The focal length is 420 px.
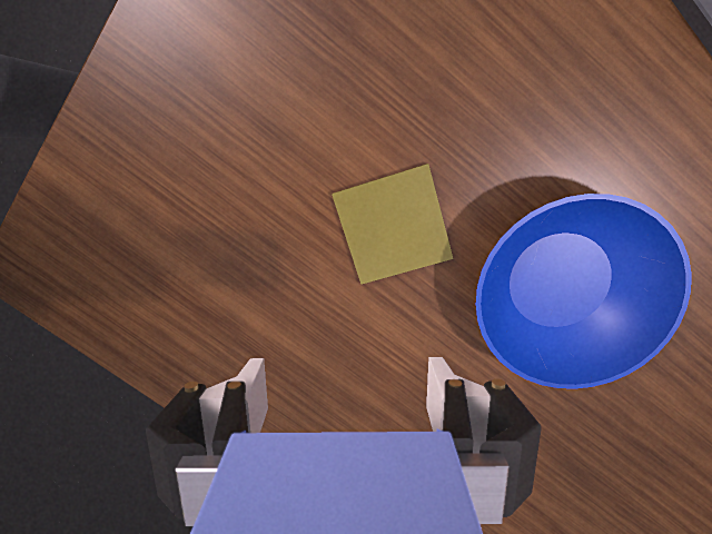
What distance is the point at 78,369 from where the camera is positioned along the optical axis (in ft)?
4.183

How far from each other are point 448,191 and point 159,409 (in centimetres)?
131.8

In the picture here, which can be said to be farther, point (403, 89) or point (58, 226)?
point (58, 226)

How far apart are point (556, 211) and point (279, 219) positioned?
6.90 inches

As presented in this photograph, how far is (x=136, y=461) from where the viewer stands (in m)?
1.358

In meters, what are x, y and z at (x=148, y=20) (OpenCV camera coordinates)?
(-0.127, -0.150, 0.256)

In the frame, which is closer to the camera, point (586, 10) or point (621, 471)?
point (586, 10)

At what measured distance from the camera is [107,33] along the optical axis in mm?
259

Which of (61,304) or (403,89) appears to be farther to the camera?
(61,304)

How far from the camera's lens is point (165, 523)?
1424 mm

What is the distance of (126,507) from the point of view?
141.6 centimetres

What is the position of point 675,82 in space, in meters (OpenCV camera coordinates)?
(0.189, -0.109, 0.247)

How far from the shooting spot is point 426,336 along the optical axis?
0.992ft

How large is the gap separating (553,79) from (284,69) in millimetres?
163

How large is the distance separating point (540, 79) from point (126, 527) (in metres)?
1.800

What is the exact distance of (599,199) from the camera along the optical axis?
235 millimetres

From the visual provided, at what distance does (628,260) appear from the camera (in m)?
0.268
